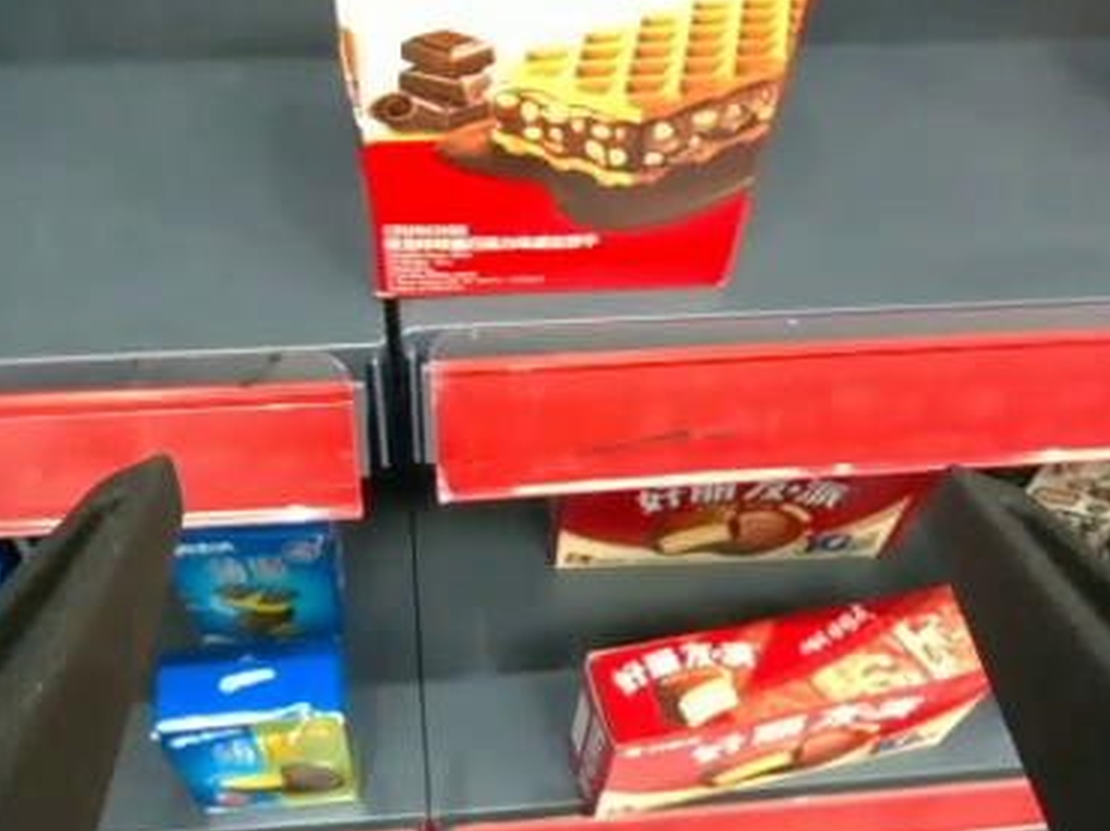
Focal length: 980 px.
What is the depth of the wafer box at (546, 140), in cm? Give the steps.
Physical size ≈ 9.5 cm
Edge pixels: (360, 140), (767, 140)
Apparent size = 767 - 360 = 407 px
Depth = focal length * physical size / apparent size = 980 * 9.5 / 407 = 22.9 cm
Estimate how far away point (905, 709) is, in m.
0.547
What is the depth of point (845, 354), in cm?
25.6
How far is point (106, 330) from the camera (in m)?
0.272
